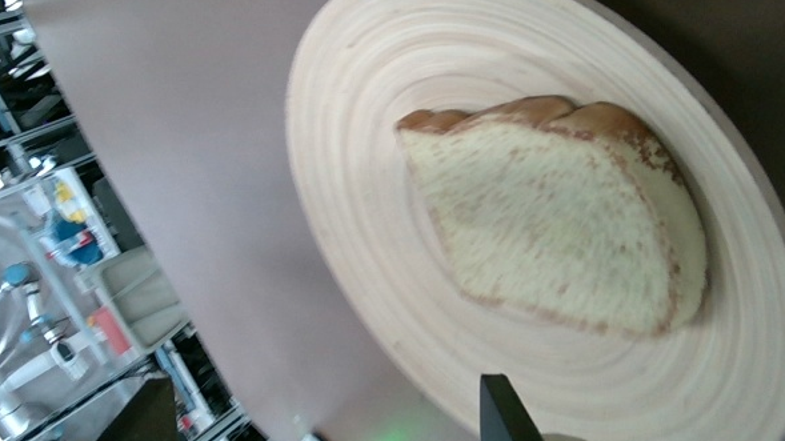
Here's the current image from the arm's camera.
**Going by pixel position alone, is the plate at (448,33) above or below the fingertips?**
above

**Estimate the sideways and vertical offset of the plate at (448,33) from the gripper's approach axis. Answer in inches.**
2.0in right and 4.9in up

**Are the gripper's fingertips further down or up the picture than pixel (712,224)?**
down

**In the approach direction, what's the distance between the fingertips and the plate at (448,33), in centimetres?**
8.1cm

